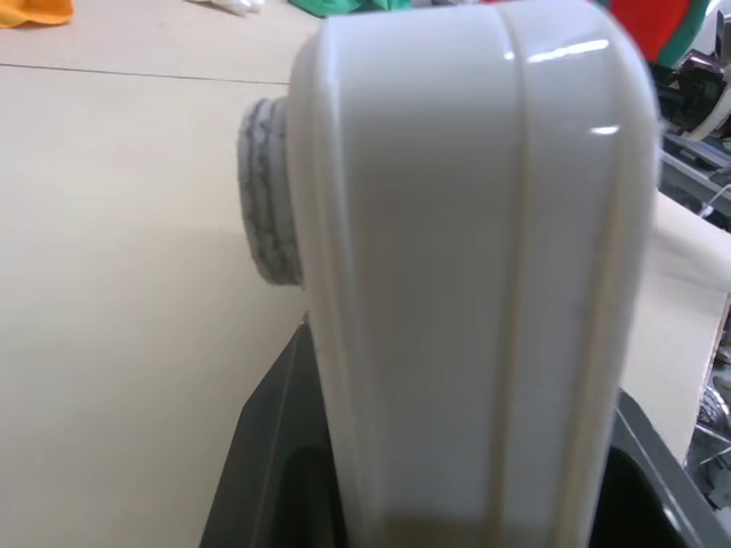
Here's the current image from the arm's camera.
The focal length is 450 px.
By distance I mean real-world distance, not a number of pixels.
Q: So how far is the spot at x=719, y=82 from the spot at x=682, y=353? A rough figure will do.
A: 7 inches
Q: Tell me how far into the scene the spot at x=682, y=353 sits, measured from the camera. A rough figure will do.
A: 12 inches
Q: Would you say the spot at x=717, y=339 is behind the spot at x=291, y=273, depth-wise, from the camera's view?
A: yes
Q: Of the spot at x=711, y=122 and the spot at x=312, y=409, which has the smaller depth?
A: the spot at x=312, y=409
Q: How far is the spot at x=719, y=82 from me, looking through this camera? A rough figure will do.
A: 11 inches
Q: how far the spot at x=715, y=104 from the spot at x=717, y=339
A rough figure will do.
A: 7 inches
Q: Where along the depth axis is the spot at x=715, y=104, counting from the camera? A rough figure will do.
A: 11 inches
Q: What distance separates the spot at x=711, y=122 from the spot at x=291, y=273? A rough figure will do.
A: 13 inches
